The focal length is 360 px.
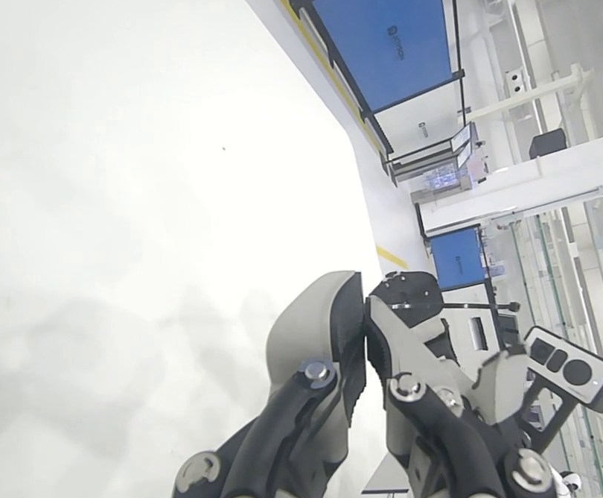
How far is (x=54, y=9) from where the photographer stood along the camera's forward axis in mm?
221

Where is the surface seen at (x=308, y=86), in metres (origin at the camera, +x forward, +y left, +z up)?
(0.546, -0.016, 0.238)

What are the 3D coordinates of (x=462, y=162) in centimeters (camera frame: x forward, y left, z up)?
(363.8, -180.8, 96.2)

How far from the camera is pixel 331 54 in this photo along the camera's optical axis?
8.400 feet

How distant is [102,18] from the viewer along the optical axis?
0.813ft

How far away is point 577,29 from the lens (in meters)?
4.524

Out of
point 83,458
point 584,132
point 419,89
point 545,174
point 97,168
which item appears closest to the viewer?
point 83,458

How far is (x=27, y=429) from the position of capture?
0.146m

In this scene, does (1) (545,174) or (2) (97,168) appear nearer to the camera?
(2) (97,168)

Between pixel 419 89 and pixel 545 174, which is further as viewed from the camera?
pixel 545 174

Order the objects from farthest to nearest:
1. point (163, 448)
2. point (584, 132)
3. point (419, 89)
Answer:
point (584, 132)
point (419, 89)
point (163, 448)

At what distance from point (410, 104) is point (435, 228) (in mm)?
1647

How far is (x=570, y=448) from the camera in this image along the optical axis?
4034 mm

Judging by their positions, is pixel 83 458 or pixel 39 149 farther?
pixel 39 149

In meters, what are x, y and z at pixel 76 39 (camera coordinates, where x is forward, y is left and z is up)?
(0.227, 0.120, 0.112)

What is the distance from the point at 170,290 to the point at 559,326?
586.9 cm

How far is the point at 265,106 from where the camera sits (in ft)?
1.349

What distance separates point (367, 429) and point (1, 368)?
0.378 metres

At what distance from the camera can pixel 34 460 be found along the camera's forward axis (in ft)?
0.470

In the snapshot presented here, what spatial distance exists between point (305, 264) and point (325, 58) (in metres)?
2.557

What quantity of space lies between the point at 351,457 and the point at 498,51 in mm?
6599

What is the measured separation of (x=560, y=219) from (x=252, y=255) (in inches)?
229.62

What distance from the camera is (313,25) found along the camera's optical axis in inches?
96.77
